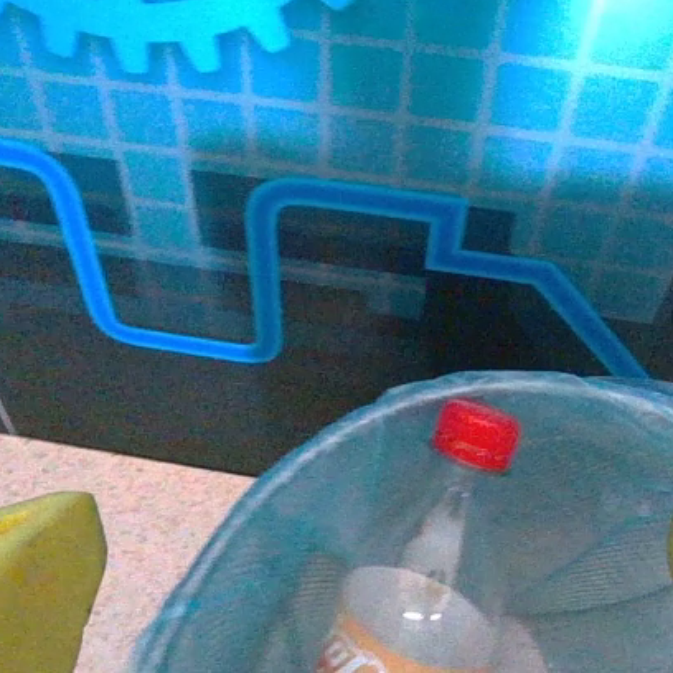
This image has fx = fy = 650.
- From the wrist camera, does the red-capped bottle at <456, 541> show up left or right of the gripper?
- Right
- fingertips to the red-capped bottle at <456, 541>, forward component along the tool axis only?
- 10.6 cm
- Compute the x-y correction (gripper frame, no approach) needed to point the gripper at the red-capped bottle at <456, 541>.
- Right: 2.8 cm and down: 12.2 cm
